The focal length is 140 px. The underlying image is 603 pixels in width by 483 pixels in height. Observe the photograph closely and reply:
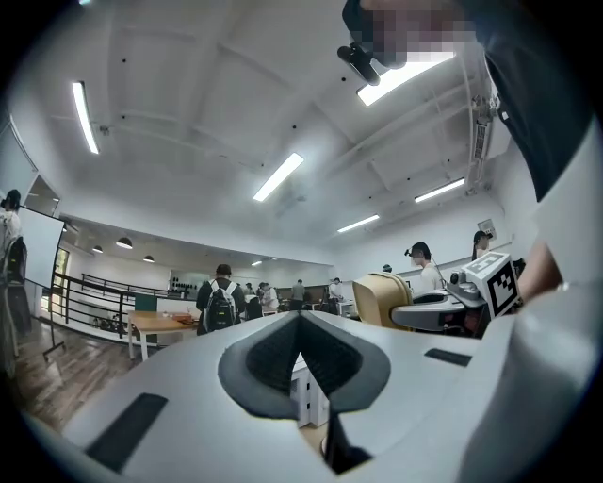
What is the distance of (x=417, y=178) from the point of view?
291.3cm

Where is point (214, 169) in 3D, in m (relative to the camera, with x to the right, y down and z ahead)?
(-1.911, -1.630, 2.722)

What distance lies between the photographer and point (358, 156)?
2.505 metres

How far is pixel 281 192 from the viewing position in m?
3.597

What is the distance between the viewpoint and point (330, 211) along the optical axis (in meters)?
4.402

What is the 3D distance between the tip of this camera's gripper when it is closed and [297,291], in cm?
606.7

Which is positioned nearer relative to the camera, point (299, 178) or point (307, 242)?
point (299, 178)

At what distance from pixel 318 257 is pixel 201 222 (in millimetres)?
4033

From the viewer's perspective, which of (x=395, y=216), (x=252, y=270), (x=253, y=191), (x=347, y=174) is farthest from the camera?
(x=252, y=270)

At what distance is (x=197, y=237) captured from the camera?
2.731 metres

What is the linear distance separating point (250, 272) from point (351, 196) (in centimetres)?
562.4

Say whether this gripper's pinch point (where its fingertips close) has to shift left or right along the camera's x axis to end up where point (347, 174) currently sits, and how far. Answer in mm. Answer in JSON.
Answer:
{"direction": "right", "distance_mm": 1097}

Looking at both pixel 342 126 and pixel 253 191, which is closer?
pixel 342 126

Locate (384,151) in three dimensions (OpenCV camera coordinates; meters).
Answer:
(1.684, -1.782, 2.281)

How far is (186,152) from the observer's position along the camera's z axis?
218.4cm

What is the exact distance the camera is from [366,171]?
290.0 centimetres

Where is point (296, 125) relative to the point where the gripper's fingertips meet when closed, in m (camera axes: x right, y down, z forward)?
(-0.061, -2.034, 1.929)

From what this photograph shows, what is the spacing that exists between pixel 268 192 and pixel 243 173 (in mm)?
1157

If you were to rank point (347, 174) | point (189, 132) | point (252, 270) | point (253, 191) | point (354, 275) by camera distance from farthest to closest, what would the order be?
point (252, 270), point (354, 275), point (253, 191), point (347, 174), point (189, 132)

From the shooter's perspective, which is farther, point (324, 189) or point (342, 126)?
point (324, 189)

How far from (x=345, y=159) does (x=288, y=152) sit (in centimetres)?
114.5

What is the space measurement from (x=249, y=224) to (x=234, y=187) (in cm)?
104.3

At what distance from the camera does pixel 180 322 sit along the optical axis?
141.8cm

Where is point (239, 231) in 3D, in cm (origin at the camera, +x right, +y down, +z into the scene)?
(-153.3, -26.0, 349.5)

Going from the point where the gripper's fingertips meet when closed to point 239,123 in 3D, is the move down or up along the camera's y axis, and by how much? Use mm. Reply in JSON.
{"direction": "up", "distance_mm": 2086}

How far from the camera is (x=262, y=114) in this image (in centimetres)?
182.1

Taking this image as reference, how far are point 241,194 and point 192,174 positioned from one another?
132.8 cm
